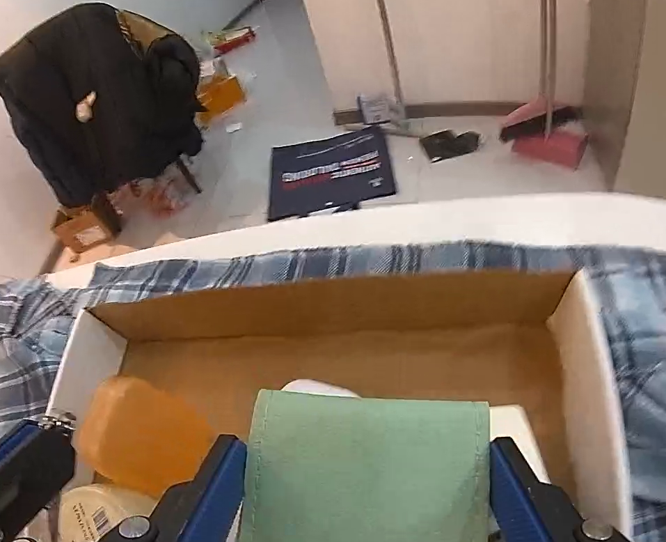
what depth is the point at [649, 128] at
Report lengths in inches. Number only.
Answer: 34.1
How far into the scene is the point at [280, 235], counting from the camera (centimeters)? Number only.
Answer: 26.5
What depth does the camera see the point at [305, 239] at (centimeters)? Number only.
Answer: 25.6
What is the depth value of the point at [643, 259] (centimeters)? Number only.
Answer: 18.5
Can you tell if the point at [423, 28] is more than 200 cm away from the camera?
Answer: No.
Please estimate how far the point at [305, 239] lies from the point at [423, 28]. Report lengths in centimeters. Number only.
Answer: 131.8
